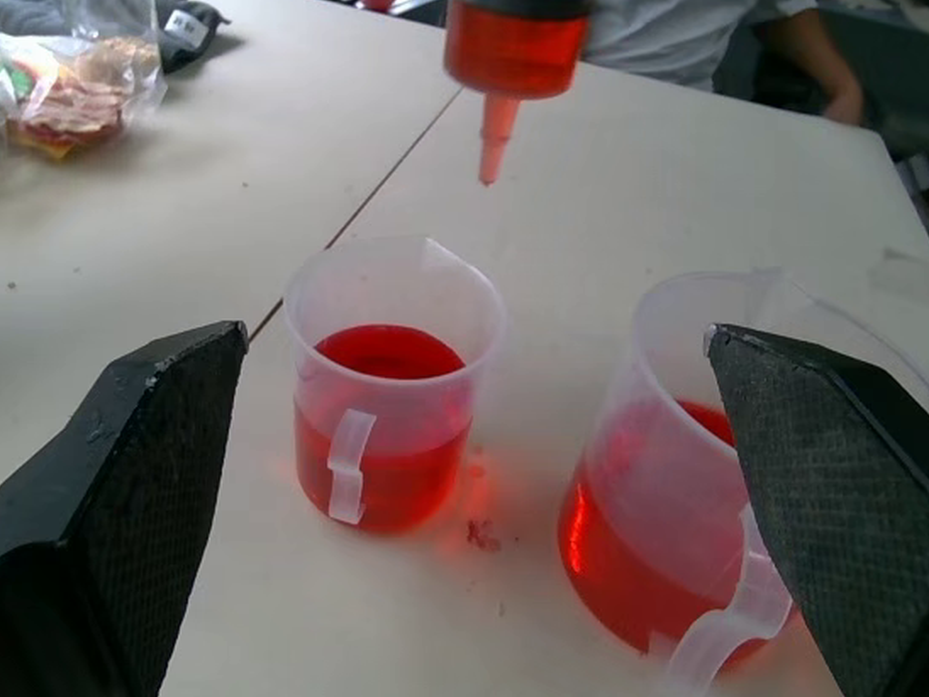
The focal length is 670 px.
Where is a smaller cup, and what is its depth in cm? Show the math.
Pixel: (395, 323)
Edges: (389, 240), (411, 524)
Apparent span = sqrt((411 - 389)**2 + (524 - 240)**2) = 285 px
Real span ~ 10.8 cm
Distance = focal length * real span / apparent span = 670 * 10.8 / 285 = 25.4 cm
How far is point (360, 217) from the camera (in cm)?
41.6
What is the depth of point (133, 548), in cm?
6.4
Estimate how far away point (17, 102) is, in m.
0.41
